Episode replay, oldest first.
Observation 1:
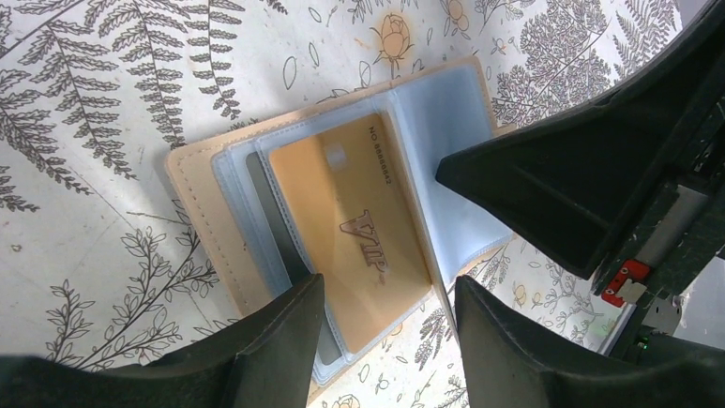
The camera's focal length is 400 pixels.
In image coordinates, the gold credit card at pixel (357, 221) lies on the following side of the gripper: left.
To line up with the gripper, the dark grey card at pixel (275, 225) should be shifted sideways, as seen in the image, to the right.
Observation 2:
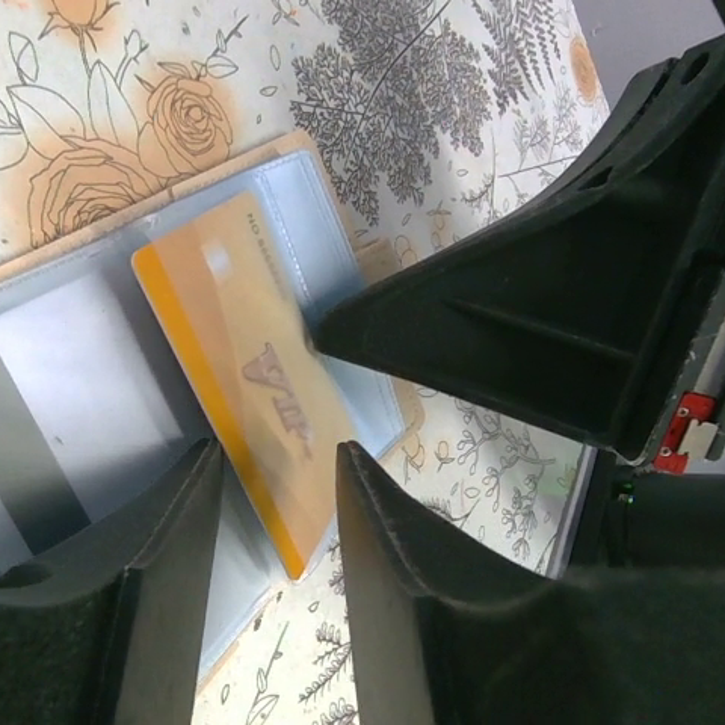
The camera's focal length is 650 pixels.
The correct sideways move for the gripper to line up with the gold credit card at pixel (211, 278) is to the left.
